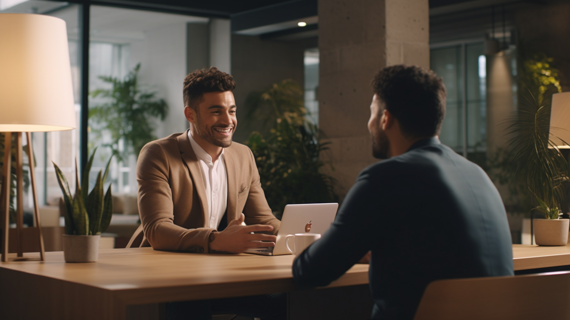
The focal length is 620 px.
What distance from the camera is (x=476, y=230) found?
58.2 inches

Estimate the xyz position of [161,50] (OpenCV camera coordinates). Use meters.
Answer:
(-1.71, -1.52, 8.57)

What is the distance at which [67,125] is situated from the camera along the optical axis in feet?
6.67

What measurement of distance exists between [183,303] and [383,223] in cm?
94

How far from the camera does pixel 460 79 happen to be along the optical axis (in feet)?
28.8

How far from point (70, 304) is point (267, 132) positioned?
658 cm

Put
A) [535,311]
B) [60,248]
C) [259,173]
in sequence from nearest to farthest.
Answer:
[535,311], [60,248], [259,173]

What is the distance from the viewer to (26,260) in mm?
2006

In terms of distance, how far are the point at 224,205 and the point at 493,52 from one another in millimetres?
6195

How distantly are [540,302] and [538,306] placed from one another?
0.4 inches

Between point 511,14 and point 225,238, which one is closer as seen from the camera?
point 225,238

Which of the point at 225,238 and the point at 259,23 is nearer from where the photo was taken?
the point at 225,238

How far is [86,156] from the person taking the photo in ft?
21.6

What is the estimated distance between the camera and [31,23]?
6.55ft

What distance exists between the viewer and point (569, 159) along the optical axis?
3072mm

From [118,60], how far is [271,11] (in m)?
2.82

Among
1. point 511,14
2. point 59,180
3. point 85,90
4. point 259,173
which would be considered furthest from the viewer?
point 511,14

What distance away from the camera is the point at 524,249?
94.9 inches

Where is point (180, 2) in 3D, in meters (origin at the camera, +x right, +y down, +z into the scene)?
(-1.17, -1.76, 6.91)

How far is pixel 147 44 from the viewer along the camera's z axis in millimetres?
8719

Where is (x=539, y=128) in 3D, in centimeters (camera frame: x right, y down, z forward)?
(121, -15, 293)

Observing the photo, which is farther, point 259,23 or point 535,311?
point 259,23

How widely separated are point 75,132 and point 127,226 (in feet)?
4.24
